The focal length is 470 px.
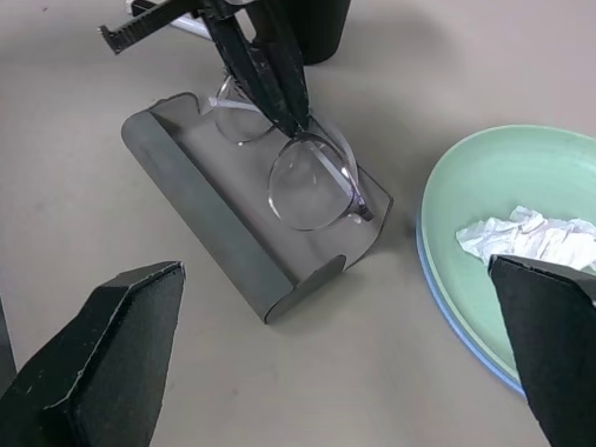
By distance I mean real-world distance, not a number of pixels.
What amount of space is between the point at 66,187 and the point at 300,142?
0.509 ft

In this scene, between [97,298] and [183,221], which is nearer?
[97,298]

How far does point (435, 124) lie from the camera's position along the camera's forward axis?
1.122ft

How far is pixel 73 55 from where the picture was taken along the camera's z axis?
35.1 centimetres

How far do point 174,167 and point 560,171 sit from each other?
25.3cm

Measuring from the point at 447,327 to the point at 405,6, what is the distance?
28.9 centimetres

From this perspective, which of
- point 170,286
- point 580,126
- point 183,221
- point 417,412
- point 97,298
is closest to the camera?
point 97,298

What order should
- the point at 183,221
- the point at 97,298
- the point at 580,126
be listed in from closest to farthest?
1. the point at 97,298
2. the point at 183,221
3. the point at 580,126

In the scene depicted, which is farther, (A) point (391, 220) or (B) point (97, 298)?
(A) point (391, 220)

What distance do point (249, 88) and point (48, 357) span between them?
0.620ft

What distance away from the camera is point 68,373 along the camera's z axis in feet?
0.20

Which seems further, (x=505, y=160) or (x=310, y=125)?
(x=505, y=160)

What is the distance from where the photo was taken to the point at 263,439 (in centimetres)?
22.5

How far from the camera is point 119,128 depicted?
1.043 feet

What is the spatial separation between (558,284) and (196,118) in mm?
282

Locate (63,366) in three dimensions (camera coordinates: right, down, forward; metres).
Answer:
(-0.032, 0.019, 0.061)

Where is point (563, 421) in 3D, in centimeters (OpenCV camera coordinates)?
(4.4, 3.3, 7.8)

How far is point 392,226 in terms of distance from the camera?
0.959 feet

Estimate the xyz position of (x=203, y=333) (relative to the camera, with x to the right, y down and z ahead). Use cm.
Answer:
(-5.1, 5.9, 24.7)

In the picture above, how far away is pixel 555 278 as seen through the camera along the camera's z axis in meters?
0.08

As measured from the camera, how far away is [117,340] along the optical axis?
6.8cm

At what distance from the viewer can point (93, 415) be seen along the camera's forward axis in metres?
0.06

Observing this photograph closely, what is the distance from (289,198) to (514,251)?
0.443ft
